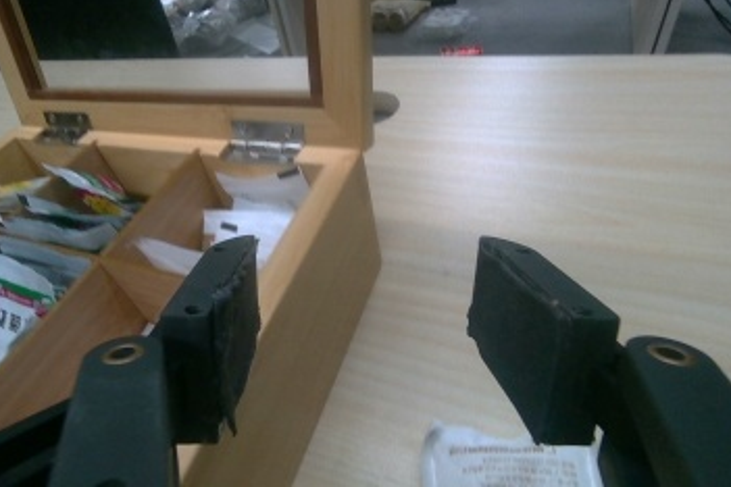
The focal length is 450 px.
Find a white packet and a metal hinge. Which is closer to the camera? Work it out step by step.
White packet: pixel (469, 460), depth ≈ 15.7 cm
Metal hinge: pixel (267, 142), depth ≈ 20.6 cm
Compare the depths: 15.7 < 20.6
Closer: white packet
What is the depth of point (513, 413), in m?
0.177
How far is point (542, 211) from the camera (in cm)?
24.5
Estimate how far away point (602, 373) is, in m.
0.069
